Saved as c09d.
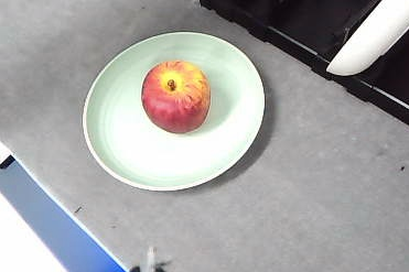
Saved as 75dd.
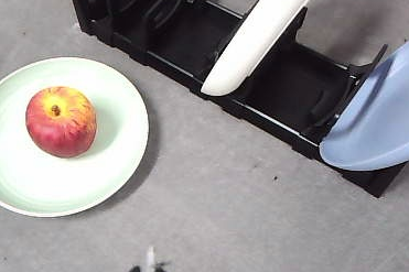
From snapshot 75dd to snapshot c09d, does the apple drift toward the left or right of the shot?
Right.
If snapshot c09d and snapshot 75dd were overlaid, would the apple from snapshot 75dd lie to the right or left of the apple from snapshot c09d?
Left.
